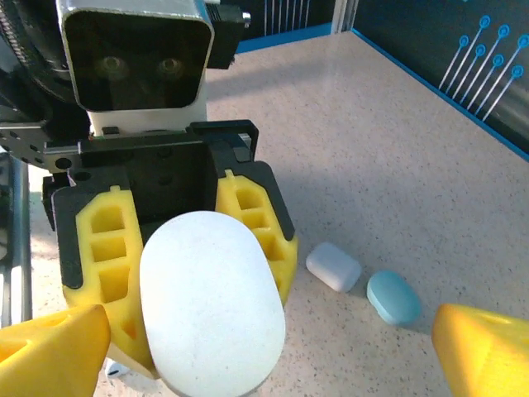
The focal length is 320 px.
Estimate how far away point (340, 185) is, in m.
0.46
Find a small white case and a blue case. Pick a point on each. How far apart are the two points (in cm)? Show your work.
Small white case: pixel (334, 265), depth ≈ 36.2 cm
Blue case: pixel (393, 295), depth ≈ 33.7 cm
Gap in the image plane ≈ 6.3 cm
Depth gap = 36.2 - 33.7 = 2.5 cm
Distance = sqrt(gap in the image plane^2 + depth gap^2) = sqrt(6.3^2 + 2.5^2) = 6.8 cm
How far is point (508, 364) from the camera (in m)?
0.07
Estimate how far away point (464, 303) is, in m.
0.36
